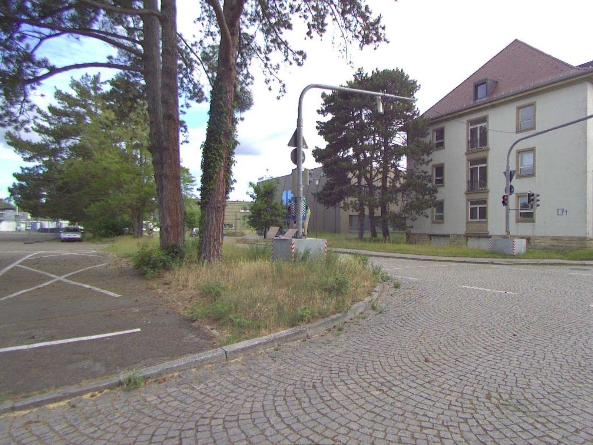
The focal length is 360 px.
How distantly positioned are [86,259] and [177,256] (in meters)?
4.49

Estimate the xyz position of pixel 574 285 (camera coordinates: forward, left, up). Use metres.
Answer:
(8.94, -7.10, -1.55)

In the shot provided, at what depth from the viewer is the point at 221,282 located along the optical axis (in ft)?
25.8

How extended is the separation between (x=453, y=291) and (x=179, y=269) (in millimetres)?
6865

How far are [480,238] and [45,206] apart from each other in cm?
4270

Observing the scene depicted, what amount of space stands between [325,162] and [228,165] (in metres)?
25.0

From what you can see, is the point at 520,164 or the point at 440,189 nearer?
the point at 520,164

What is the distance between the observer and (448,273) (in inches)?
457

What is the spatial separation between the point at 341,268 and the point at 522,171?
2500 cm

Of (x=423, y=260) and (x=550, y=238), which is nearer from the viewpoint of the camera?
(x=423, y=260)

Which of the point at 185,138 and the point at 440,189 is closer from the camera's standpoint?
the point at 185,138

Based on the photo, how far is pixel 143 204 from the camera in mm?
44130

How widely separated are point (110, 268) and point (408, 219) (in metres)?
32.8

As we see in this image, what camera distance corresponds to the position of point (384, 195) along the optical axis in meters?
30.9

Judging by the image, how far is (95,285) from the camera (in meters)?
8.18

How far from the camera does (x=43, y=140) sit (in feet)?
135

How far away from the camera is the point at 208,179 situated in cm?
1056

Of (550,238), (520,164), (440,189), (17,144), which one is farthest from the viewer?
(17,144)

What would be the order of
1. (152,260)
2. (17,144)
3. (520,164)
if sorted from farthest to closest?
(17,144), (520,164), (152,260)

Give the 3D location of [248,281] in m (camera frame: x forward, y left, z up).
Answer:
(7.51, 0.96, -1.15)

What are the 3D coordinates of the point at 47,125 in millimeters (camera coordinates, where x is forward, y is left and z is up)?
(41521, 27156, 10176)

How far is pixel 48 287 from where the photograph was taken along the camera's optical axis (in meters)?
8.08

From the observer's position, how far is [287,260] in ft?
36.8
